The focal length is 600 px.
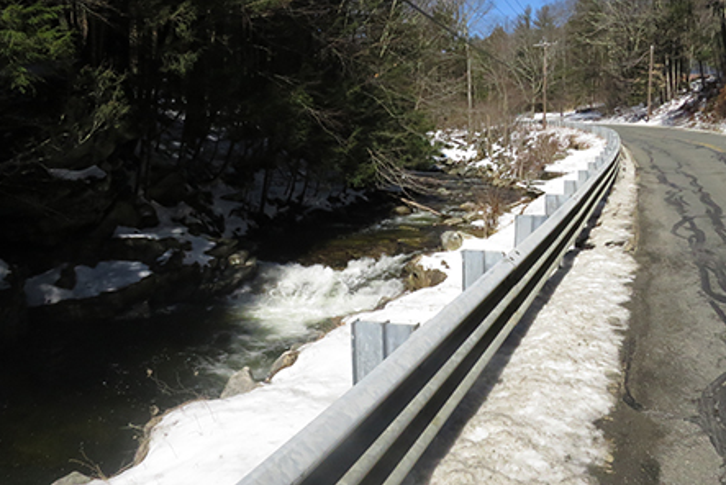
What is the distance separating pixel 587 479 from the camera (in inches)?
107

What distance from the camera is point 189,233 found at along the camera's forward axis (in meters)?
13.1

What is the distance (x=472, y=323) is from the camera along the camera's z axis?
338 centimetres

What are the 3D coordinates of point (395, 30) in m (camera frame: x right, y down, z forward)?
(0.92, -5.90, 16.67)

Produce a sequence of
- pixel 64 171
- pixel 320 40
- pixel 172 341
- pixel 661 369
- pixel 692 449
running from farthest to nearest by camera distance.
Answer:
1. pixel 320 40
2. pixel 64 171
3. pixel 172 341
4. pixel 661 369
5. pixel 692 449

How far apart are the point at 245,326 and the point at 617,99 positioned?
57.3 m

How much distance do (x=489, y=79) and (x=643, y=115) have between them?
2305 cm

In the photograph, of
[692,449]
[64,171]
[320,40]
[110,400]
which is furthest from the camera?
[320,40]

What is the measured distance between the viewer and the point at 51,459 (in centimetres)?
610

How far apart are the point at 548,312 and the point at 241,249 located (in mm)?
9244

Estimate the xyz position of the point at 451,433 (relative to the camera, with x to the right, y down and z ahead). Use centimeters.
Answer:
(46, 100, 312)

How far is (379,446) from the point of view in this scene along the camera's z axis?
2.22m

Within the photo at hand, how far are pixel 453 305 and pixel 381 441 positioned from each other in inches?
41.2

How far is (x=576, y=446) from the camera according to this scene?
9.79ft

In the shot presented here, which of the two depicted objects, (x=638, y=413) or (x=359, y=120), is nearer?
(x=638, y=413)

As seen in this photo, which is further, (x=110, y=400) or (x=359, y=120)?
(x=359, y=120)

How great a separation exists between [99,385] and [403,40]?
40.8 ft

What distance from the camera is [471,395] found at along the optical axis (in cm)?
356

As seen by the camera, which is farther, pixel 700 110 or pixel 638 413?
pixel 700 110

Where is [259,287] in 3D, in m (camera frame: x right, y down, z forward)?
(-2.04, 0.89, 11.94)

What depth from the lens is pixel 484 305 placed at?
3.59 metres

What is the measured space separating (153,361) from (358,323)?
21.6 feet

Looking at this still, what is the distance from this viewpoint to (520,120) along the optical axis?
28255 millimetres
